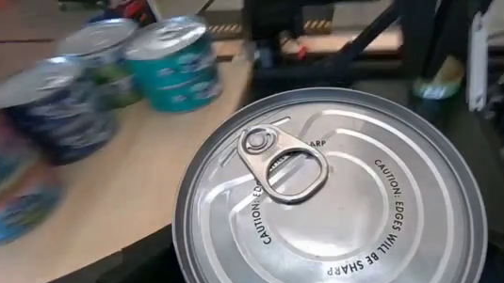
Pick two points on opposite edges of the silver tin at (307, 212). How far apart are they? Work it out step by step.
True size ≈ 8.7 cm
Endpoints: (175, 212), (484, 212)
Size in the image = 484 - 175 = 309 px
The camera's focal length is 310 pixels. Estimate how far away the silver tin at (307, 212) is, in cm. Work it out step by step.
Depth = focal length · true size / size in the image = 310 · 8.7 / 309 = 8.7 cm
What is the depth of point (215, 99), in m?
0.328
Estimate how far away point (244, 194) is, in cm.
9.0
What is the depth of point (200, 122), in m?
0.306
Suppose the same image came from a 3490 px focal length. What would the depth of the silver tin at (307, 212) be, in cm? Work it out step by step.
Depth = focal length · true size / size in the image = 3490 · 8.7 / 309 = 98.3 cm
